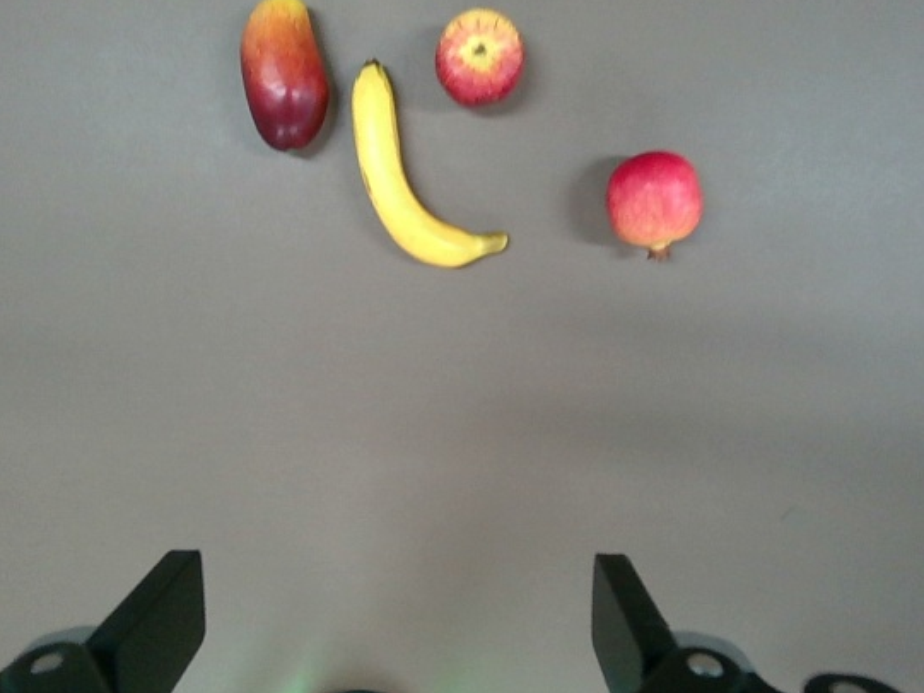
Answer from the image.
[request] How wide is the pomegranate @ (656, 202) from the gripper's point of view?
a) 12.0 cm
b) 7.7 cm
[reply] b)
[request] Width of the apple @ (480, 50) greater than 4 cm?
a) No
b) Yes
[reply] b)
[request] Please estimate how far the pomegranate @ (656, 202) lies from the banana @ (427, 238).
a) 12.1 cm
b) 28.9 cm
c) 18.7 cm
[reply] c)
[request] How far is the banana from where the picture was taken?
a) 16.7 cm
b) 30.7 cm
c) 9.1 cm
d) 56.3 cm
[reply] d)
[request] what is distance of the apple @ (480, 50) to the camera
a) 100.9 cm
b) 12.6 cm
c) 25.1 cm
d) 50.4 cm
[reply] d)
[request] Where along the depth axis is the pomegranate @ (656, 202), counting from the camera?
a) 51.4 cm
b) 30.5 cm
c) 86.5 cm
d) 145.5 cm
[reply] a)
